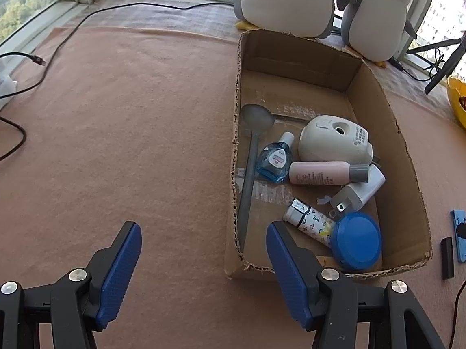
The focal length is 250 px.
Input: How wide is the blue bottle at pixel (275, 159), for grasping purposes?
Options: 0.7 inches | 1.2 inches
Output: 1.2 inches
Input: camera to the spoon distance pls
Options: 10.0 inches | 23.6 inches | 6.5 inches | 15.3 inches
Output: 10.0 inches
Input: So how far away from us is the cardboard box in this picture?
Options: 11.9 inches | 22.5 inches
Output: 11.9 inches
